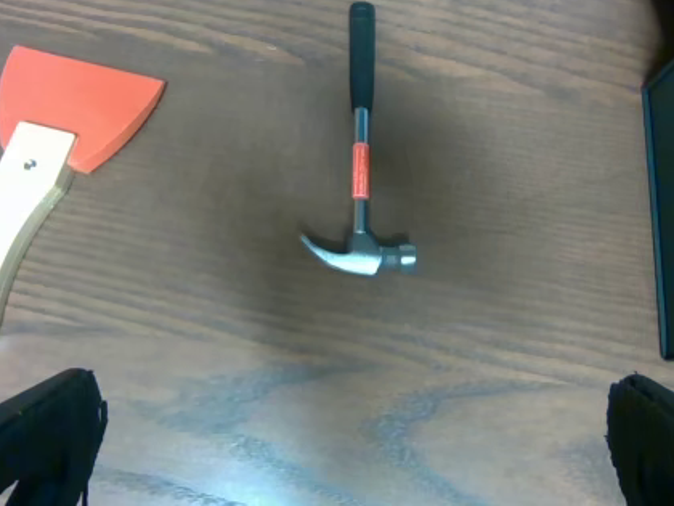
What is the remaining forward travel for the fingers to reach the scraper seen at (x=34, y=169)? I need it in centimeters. 20.3 cm
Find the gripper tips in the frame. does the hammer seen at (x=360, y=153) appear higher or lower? Higher
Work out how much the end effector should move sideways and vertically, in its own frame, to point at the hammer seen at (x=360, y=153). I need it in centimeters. Right 0.2 cm and down 3.0 cm
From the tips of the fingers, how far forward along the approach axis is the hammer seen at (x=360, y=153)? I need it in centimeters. 22.5 cm
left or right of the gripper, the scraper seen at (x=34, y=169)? Left
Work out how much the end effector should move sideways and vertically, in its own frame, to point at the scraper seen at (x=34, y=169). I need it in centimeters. Left 18.2 cm and down 3.2 cm
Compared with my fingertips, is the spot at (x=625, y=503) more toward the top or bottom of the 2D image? Bottom
